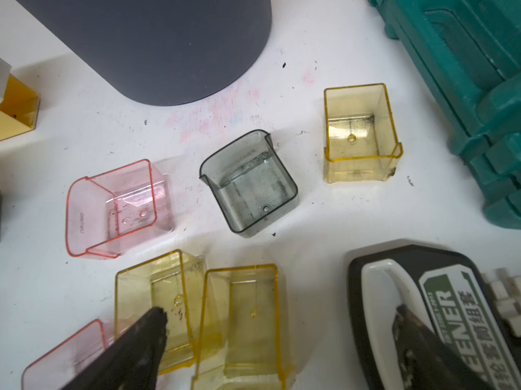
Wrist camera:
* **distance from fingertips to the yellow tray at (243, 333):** 7.2 cm
